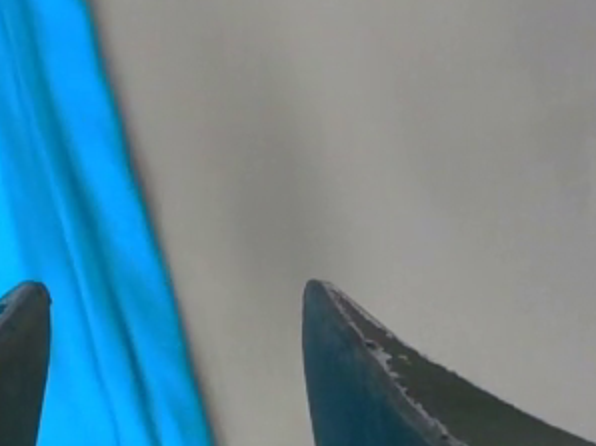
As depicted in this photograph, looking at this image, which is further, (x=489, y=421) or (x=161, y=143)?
(x=161, y=143)

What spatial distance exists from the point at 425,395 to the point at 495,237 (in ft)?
0.50

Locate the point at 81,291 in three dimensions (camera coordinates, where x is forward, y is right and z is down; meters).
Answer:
(0.249, -0.070, 0.022)

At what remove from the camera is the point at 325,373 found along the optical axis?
12.9 cm

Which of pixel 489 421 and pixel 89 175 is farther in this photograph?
pixel 89 175

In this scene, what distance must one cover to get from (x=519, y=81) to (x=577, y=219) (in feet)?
0.14

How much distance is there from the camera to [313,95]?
9.67 inches

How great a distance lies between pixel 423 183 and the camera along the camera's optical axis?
243 millimetres

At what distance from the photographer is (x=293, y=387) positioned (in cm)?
25.2

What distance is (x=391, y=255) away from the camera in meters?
0.24

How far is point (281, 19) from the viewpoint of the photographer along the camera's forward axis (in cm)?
24.6

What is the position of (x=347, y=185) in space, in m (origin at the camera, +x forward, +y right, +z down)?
(0.246, 0.014, -0.012)

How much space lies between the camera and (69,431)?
0.25 meters

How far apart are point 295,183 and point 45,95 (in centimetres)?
8.7

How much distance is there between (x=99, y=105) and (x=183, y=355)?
85 millimetres

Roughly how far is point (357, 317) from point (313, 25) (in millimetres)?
140

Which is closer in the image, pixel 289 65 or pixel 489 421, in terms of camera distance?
pixel 489 421

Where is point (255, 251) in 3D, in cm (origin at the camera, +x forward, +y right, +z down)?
(25.1, -1.4, 0.9)

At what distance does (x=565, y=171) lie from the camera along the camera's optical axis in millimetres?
237

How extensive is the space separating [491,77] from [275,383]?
115mm

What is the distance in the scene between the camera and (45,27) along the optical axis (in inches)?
9.68
